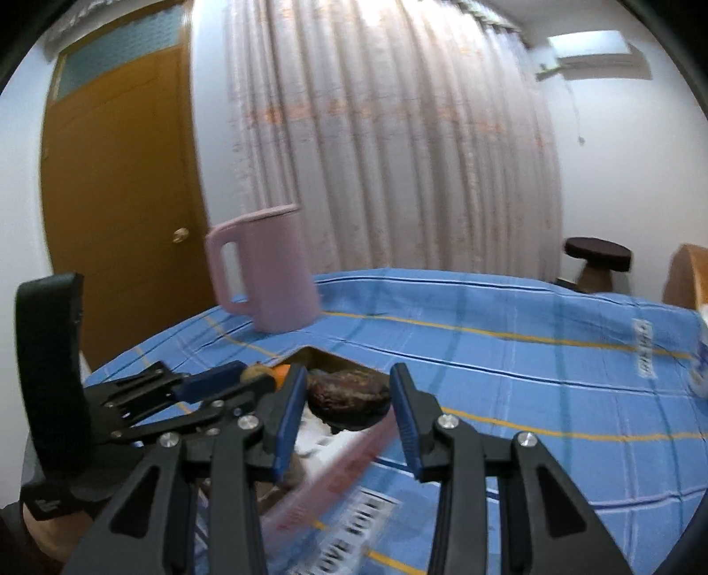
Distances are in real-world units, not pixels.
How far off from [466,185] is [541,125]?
1.283 m

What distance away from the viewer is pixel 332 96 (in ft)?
3.010

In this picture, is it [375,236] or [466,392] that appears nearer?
[466,392]

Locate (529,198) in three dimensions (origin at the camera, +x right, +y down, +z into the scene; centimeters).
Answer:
(138.0, -78.6, 158.2)

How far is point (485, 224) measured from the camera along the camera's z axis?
1440mm

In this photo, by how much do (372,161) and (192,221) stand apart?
2.727ft

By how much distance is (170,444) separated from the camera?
6.1cm

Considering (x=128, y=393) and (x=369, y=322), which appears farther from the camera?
(x=369, y=322)

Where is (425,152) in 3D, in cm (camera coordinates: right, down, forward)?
(40.4, -76.4, 118.1)

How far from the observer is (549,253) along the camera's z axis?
1832 mm

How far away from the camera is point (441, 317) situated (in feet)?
1.317

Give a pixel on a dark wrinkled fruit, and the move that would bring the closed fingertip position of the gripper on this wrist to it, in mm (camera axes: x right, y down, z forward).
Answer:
[348, 395], offset (0, 3, -18)

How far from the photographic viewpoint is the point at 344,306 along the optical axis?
0.517 metres

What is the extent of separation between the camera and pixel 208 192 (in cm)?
95.5

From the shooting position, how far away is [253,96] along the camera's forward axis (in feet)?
2.626

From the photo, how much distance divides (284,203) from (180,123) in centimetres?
62.7

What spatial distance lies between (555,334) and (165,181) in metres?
1.283

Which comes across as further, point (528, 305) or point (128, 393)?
point (528, 305)
